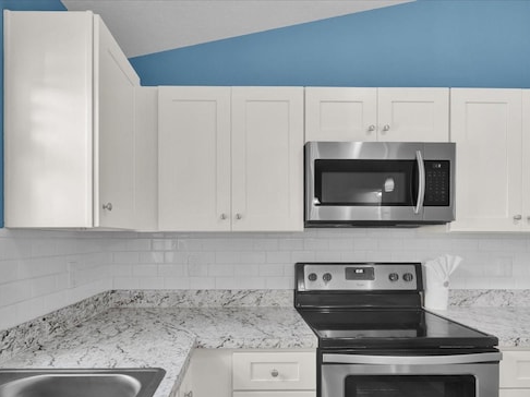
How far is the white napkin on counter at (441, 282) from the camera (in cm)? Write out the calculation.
Edges: (448, 254), (430, 310)
Actual size ≈ 33.9 cm
Apparent size = √((448 − 430)² + (310 − 254)²) = 59 px
Focal length ≈ 400 px
Depth = focal length × actual size ÷ apparent size = 400 × 33.9 ÷ 59 = 229.8 cm
